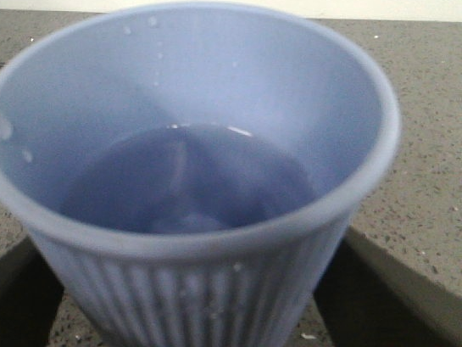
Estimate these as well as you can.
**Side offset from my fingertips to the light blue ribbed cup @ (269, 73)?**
right by 1.9 centimetres

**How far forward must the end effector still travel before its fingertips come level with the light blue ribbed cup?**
~0.8 centimetres

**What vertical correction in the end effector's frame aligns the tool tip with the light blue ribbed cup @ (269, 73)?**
up by 4.8 centimetres

